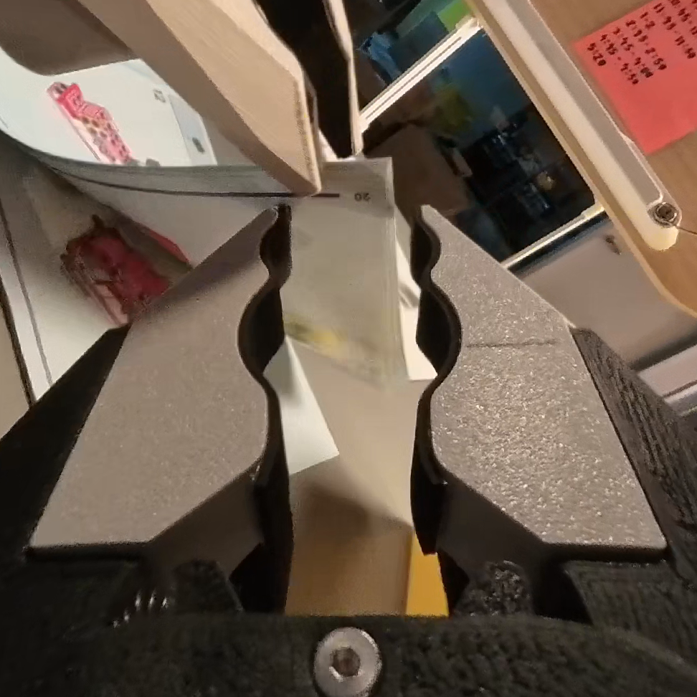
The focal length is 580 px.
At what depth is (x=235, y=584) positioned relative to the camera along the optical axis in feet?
0.577

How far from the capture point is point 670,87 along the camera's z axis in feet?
0.987

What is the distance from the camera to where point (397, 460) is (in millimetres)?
295

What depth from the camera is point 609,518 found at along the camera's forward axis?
0.069 m

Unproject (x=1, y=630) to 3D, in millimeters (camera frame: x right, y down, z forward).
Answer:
(-34, 27, 62)

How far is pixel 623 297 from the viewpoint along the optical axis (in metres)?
3.784

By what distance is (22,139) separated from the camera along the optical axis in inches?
6.90

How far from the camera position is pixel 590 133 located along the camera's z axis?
0.290 metres

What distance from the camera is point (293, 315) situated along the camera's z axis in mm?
174

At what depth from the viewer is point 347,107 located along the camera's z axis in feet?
0.395
